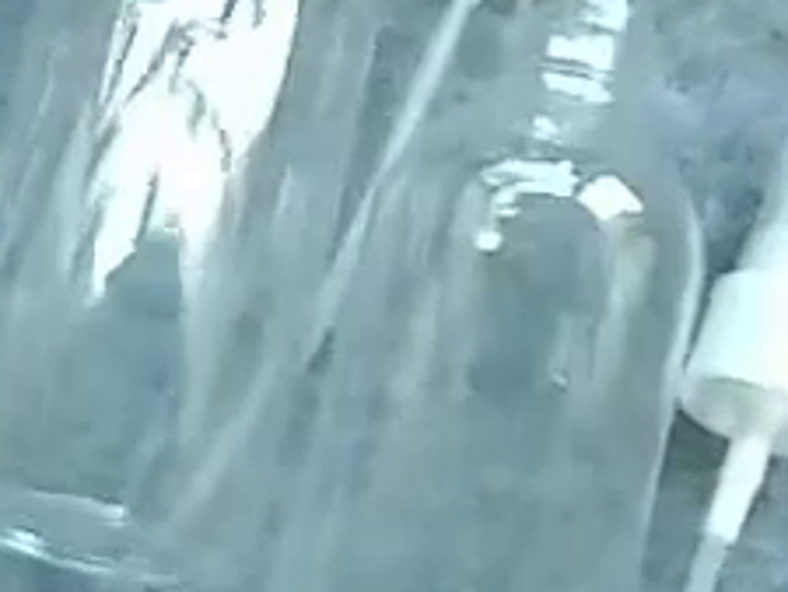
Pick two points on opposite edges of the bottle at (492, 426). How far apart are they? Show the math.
Physical size ≈ 4.7 cm
Edges: (322, 382), (657, 470)
Size in the image = √((657 − 322)² + (470 − 382)²) = 346 px
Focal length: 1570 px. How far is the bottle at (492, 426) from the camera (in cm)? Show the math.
Depth = focal length × physical size / size in the image = 1570 × 4.7 / 346 = 21.3 cm
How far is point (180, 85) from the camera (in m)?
0.22
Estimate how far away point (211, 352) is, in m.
0.21
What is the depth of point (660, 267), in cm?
22.1
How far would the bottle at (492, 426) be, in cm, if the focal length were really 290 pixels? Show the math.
Depth = focal length × physical size / size in the image = 290 × 4.7 / 346 = 3.9 cm
